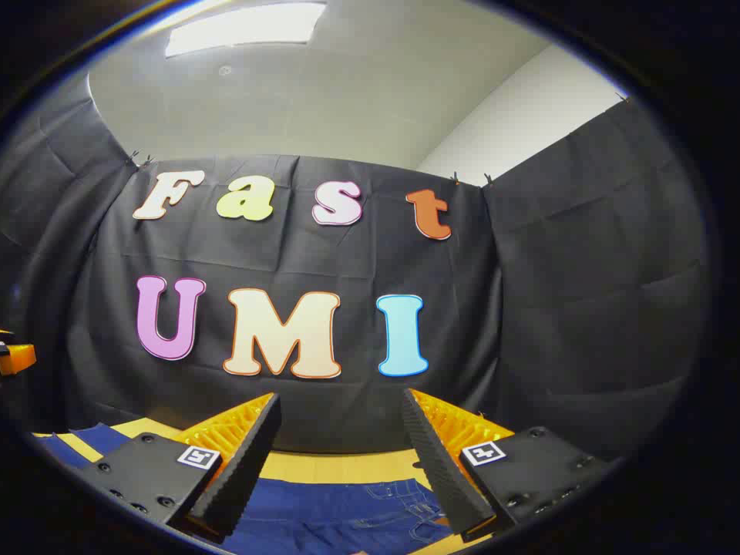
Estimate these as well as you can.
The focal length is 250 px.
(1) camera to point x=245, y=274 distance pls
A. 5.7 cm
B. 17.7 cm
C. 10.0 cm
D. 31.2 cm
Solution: D
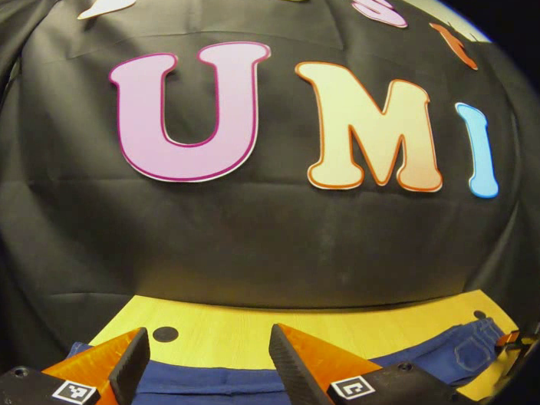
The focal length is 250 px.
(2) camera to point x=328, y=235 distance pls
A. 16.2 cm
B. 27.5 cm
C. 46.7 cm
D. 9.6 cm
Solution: C
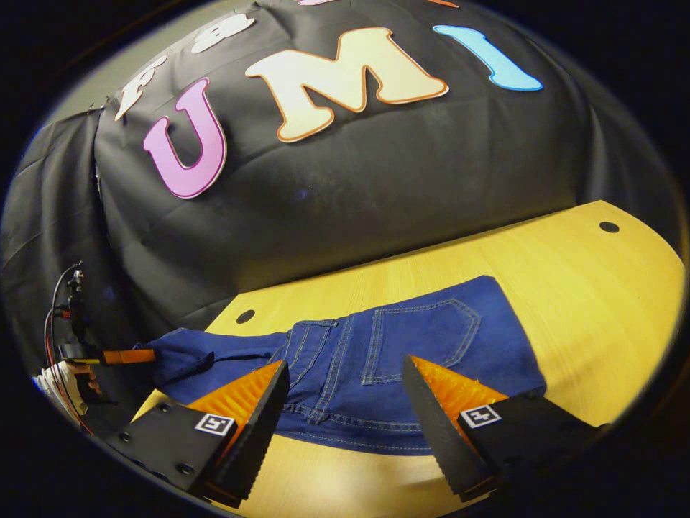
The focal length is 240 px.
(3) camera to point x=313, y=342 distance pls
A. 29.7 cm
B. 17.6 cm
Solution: A
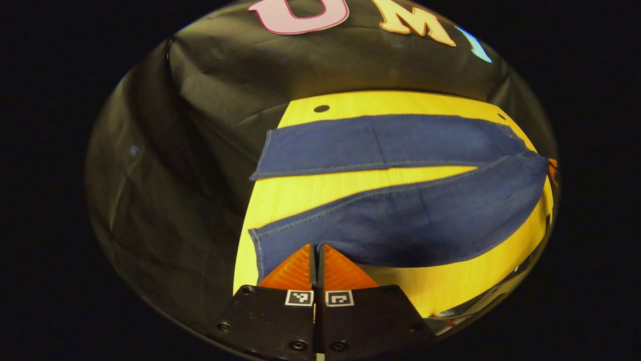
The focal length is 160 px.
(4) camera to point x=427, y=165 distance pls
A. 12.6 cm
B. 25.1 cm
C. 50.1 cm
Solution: B
